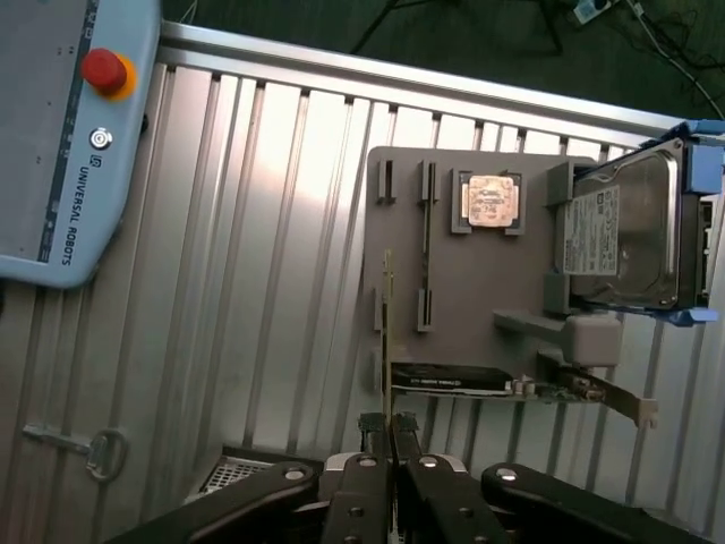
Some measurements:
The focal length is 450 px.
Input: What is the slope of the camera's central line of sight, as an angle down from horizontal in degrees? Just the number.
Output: 87
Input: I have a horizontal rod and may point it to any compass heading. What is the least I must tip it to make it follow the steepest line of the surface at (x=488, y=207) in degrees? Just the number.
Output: 3
